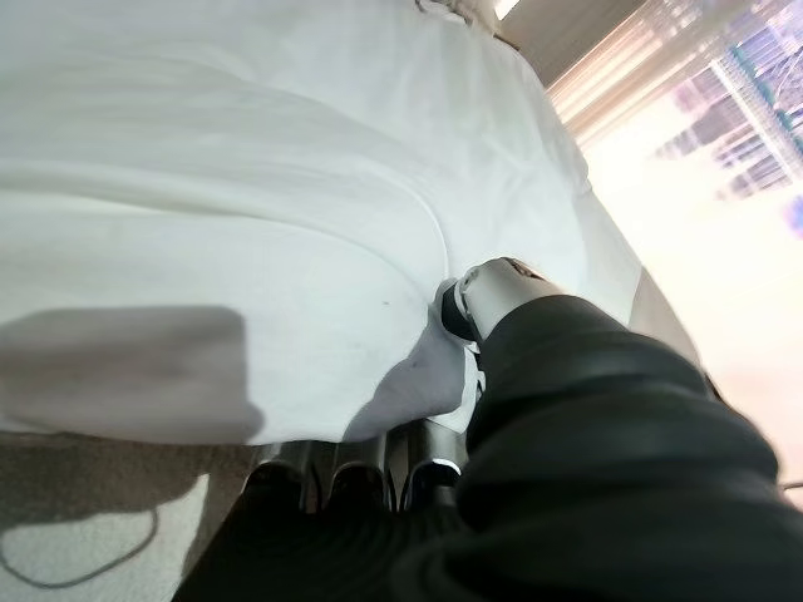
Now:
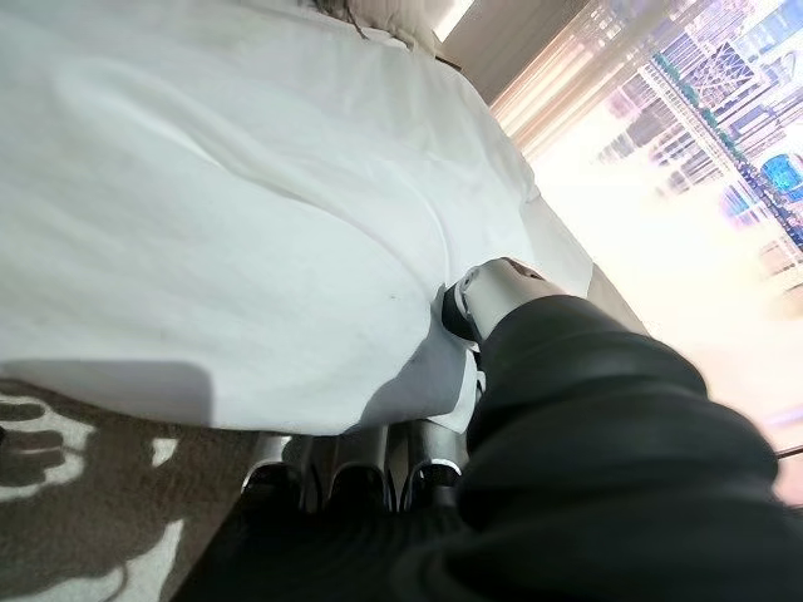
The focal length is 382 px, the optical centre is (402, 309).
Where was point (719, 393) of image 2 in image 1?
[758, 414]
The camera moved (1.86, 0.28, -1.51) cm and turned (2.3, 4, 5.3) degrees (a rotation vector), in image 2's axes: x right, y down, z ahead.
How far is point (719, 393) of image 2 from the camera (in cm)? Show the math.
Match in image 1: (758, 414)
Lens distortion: small
Corrected for the turn = (758, 414) rotated by (-2.3, -4, -5.3) degrees = (722, 393)
Shift in x = 722 − 719 = 3 px, too small to triangulate
Depth ≈ 277.6 cm
